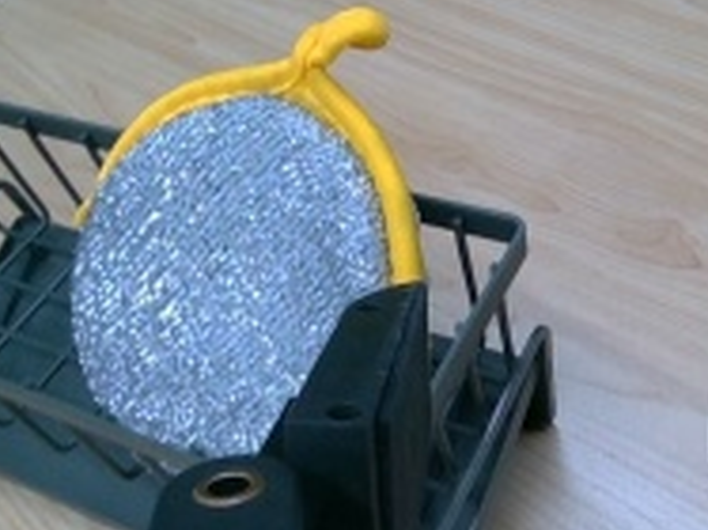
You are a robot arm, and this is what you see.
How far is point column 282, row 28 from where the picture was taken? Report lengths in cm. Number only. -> 49.9
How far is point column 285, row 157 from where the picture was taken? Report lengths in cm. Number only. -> 21.3
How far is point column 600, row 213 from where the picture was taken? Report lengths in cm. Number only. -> 34.2
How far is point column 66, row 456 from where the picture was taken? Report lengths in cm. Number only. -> 30.8
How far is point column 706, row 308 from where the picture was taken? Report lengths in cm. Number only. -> 29.6
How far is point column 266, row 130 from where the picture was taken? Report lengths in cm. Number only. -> 21.7
